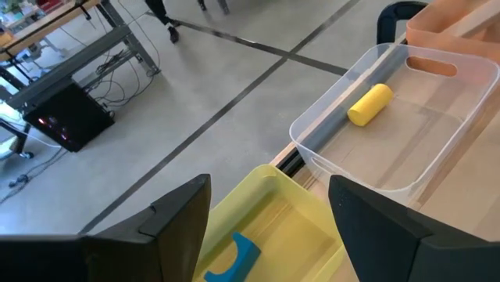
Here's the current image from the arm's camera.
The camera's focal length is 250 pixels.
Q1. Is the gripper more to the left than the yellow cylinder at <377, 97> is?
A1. yes

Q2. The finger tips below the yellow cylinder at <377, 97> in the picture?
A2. yes

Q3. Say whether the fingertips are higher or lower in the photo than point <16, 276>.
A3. higher

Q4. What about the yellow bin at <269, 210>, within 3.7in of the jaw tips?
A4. no

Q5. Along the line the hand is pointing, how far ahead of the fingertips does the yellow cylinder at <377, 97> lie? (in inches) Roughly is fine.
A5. ~10in

